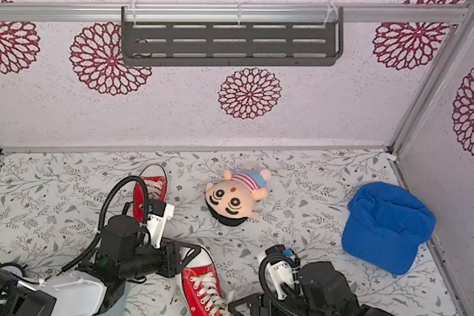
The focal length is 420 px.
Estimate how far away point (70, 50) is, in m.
1.041
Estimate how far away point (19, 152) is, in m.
1.254
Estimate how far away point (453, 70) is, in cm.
104.1
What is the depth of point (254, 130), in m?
1.250
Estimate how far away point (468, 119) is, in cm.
99.5
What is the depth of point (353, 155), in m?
1.233
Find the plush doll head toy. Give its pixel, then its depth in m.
(231, 200), 1.016 m
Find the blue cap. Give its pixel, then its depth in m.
(385, 228), 1.023 m
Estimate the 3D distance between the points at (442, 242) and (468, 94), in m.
0.374
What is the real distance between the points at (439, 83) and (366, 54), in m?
0.205
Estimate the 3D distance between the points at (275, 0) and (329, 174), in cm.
49.5
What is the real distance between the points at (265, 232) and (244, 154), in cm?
27.4
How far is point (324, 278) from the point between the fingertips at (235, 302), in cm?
22.1
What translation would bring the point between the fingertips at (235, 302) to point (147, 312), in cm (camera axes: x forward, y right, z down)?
12.5, -17.6, 5.4
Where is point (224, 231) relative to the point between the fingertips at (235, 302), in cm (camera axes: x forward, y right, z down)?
26.1, 0.7, -11.0
